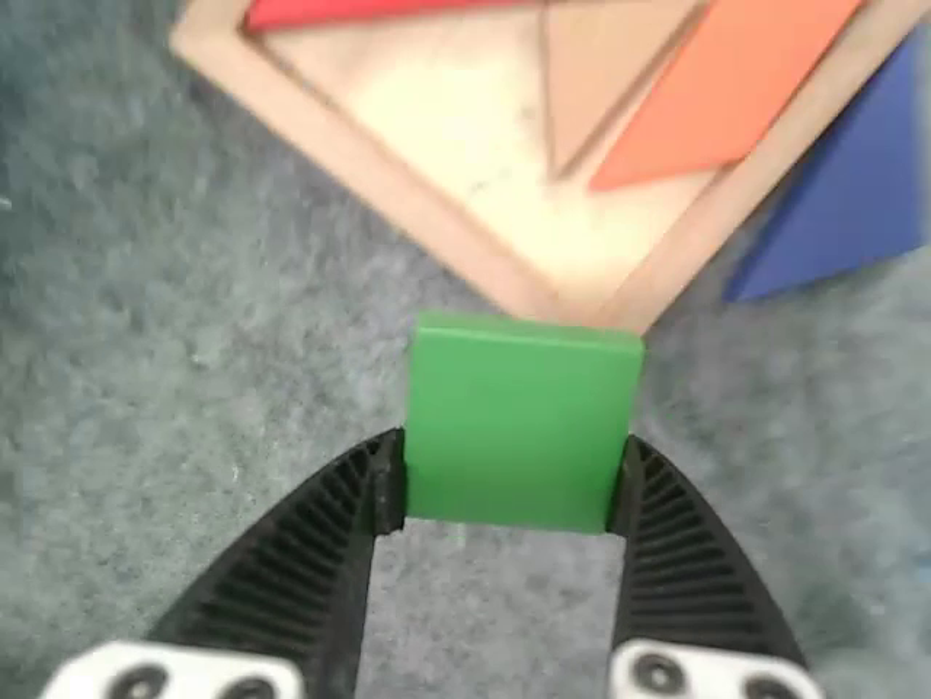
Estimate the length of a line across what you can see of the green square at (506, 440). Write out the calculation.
True size: about 3.9 cm
Endpoints: (499, 524), (517, 322)
Apparent size = sqrt((517 - 499)^2 + (524 - 322)^2) = 203 px
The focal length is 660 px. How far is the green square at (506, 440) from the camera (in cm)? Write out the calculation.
Distance = focal length * true size / apparent size = 660 * 3.9 / 203 = 12.7 cm
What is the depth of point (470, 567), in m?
0.186
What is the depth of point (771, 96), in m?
0.147
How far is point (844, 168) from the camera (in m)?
0.153
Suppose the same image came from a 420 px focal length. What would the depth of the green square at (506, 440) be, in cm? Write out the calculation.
Distance = focal length * true size / apparent size = 420 * 3.9 / 203 = 8.1 cm
